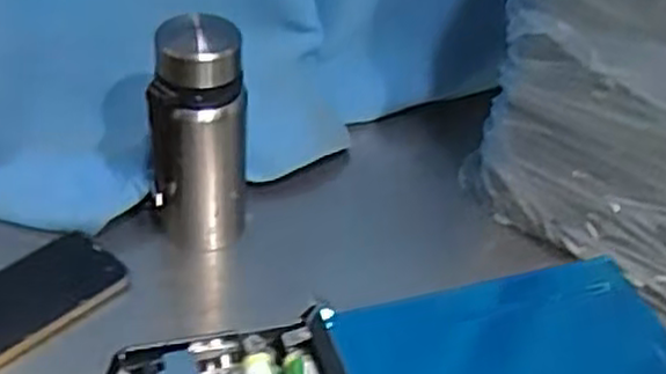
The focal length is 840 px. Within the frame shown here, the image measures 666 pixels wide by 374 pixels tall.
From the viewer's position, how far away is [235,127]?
0.65m

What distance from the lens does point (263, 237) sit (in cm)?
75.3

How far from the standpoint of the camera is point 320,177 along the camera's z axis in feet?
2.62

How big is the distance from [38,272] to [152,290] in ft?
0.30

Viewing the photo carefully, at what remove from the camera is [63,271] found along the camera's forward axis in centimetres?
65.2

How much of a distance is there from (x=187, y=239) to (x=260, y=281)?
9.8 cm

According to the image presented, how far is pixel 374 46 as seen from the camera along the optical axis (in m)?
0.86

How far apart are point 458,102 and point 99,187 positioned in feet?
1.25

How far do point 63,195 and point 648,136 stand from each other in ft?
1.51

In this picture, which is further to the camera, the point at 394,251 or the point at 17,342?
the point at 394,251

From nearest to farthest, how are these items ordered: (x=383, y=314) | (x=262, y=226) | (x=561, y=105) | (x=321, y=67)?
(x=383, y=314)
(x=561, y=105)
(x=262, y=226)
(x=321, y=67)

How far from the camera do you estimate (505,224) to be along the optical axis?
76.7 centimetres

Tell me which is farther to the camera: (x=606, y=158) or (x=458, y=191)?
(x=458, y=191)

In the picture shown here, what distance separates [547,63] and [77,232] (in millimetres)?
395

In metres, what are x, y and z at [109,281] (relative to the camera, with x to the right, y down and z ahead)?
(-0.175, 0.074, 0.647)

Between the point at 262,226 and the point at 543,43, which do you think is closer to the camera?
the point at 543,43

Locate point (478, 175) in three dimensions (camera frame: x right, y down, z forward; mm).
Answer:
(137, -11, 804)

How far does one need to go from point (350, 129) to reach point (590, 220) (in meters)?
0.27

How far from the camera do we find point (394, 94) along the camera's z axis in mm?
867

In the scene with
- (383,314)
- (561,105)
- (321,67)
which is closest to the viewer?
(383,314)

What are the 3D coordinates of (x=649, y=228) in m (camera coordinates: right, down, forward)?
(0.236, 0.032, 0.641)

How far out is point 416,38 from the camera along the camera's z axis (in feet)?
2.87

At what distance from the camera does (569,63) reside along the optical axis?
630 millimetres
